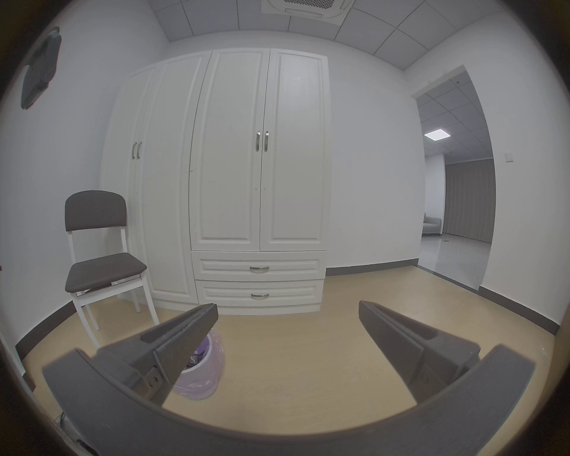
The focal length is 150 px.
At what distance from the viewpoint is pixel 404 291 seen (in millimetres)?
1129

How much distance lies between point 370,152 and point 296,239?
1322mm

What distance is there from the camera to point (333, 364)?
554 mm

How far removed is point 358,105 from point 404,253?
1.832 m

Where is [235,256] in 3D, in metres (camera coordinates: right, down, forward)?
(-0.271, 0.152, 0.828)

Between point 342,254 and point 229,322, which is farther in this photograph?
point 342,254

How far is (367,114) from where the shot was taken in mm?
1326

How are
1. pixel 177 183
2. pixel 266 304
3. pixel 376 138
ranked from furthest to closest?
pixel 376 138, pixel 266 304, pixel 177 183

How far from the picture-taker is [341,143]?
135.5cm

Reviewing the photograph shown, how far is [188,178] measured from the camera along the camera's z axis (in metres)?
0.737

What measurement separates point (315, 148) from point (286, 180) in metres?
0.247

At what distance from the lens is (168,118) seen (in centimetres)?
65.8

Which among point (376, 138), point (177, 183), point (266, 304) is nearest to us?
point (177, 183)

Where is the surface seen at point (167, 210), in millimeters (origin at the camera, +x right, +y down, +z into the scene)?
(-666, -102, 745)

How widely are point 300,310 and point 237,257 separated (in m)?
0.545

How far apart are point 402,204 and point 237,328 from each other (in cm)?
202.2

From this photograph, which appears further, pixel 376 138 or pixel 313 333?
pixel 376 138

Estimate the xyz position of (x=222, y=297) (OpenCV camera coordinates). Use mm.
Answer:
(-377, 419, 862)

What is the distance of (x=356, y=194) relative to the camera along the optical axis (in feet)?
4.771

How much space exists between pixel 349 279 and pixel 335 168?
3.646ft

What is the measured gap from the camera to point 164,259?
0.781m

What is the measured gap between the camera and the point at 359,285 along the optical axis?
1310 mm
